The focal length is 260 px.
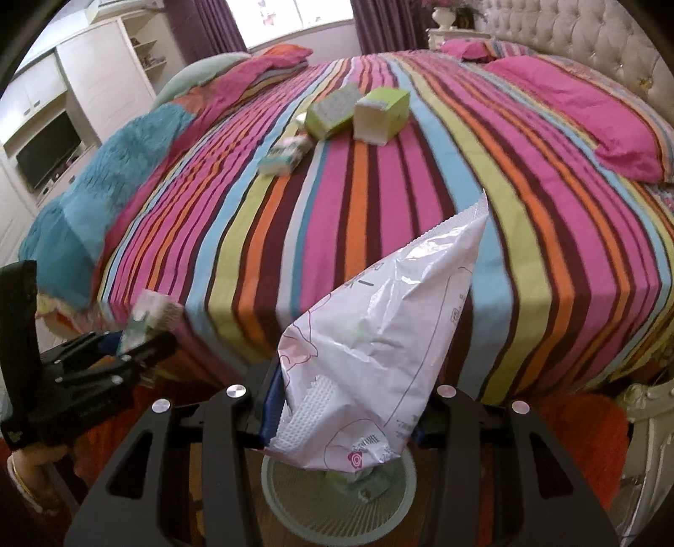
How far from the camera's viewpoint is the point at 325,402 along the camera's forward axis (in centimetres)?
7.6

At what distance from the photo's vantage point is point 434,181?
23.6 centimetres

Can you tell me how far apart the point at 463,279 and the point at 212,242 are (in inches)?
10.56

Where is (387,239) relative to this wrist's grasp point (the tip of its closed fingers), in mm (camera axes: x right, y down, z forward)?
(36, -68, 77)

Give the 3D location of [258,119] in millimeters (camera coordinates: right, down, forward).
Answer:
(-208, -397, 536)

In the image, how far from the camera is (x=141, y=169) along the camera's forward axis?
46.1 centimetres

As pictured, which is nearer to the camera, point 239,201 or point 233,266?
point 233,266

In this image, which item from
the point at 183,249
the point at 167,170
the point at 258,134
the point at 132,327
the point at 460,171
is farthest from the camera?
the point at 167,170

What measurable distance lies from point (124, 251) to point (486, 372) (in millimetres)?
568

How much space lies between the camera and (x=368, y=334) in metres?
0.078

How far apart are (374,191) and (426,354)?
0.203m

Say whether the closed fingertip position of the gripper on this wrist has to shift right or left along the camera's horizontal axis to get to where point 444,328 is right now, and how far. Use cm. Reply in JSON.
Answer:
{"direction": "right", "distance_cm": 3.2}

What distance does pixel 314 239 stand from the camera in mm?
227

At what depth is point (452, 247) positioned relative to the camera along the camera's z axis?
0.080 m

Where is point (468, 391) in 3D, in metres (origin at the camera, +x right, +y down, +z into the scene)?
(0.144, 0.129, 0.246)

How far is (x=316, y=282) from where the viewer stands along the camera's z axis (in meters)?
0.207

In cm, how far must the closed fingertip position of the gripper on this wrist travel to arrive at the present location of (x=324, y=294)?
7.6

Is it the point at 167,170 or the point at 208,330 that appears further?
the point at 167,170

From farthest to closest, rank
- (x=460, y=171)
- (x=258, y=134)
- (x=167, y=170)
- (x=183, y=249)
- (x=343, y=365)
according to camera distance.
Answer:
(x=167, y=170), (x=258, y=134), (x=183, y=249), (x=460, y=171), (x=343, y=365)

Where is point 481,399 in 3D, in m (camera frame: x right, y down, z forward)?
(0.173, 0.150, 0.260)

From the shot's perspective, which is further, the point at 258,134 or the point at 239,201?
the point at 258,134

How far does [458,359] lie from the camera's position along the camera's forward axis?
0.645 ft

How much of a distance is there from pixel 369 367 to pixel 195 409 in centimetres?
6.1

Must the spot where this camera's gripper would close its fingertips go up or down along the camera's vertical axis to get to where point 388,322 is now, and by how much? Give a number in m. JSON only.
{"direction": "up", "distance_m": 0.023}

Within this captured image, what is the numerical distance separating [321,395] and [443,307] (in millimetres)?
49

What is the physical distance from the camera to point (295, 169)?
0.318 m
